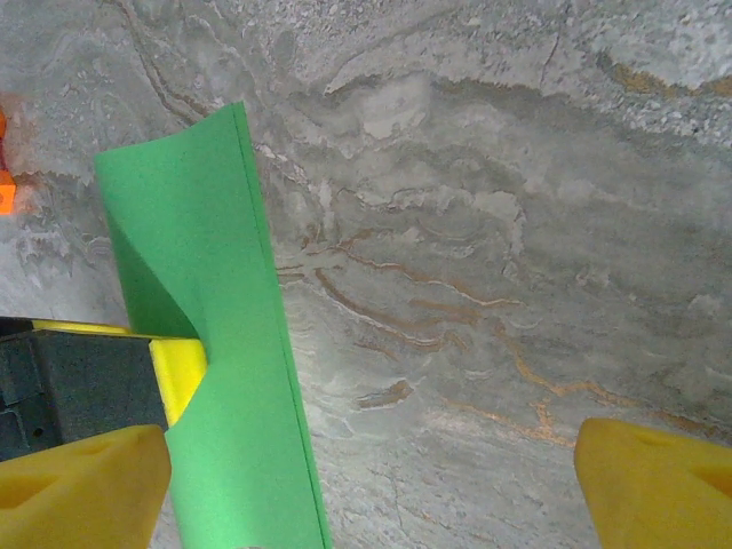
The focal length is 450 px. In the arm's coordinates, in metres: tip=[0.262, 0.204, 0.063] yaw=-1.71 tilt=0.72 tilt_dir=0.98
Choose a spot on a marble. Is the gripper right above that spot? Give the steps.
Marble: at (496, 177)
Spot straight below the gripper: (472, 375)
Gap right in the image ≈ 0.006 m
Gap up in the image ≈ 0.056 m
Image right, in the arm's axes = (cos(yaw), sin(yaw)) = (cos(-1.71), sin(-1.71)) = (-0.139, -0.990)
Image up, in the arm's axes = (-sin(yaw), cos(yaw)) = (0.990, -0.139)
Move = gap right × image right + gap up × image up = 0.006 × (-0.139, -0.990) + 0.056 × (0.990, -0.139) = (0.055, -0.014) m
Target = tip + move = (0.262, 0.204) + (0.055, -0.014) = (0.317, 0.190) m
Distance to move = √(0.055² + (-0.014)²) = 0.057 m
Lined up (within 0.02 m)? 0.057 ≥ 0.02, so no
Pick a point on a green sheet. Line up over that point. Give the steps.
Green sheet: at (181, 195)
Spot straight below the gripper: (472, 375)
Gap right in the image ≈ -0.135 m
Gap up in the image ≈ 0.056 m
Image right, in the arm's axes = (cos(yaw), sin(yaw)) = (cos(-1.71), sin(-1.71)) = (-0.139, -0.990)
Image up, in the arm's axes = (-sin(yaw), cos(yaw)) = (0.990, -0.139)
Move = gap right × image right + gap up × image up = -0.135 × (-0.139, -0.990) + 0.056 × (0.990, -0.139) = (0.074, 0.126) m
Target = tip + move = (0.262, 0.204) + (0.074, 0.126) = (0.336, 0.330) m
Distance to move = √(0.074² + 0.126²) = 0.146 m
Lined up to begin with (within 0.02 m)? 0.146 ≥ 0.02, so no
